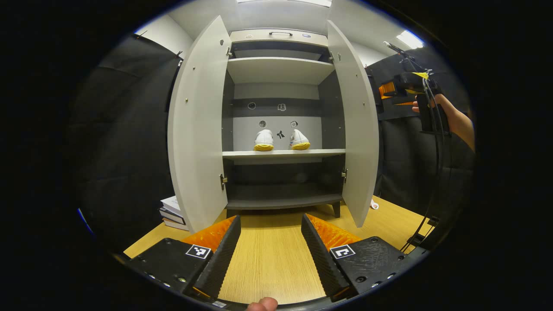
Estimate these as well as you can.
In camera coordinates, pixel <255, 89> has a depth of 26.0 in.
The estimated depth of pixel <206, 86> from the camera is 11.1 in.
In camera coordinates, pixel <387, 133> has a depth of 33.5 in.
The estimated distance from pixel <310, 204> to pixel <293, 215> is 6.0 in.
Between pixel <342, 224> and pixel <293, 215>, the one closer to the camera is pixel <342, 224>.
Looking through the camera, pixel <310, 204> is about 17.4 in away.
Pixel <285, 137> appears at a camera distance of 27.9 in.
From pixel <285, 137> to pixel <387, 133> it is 35.1 in.
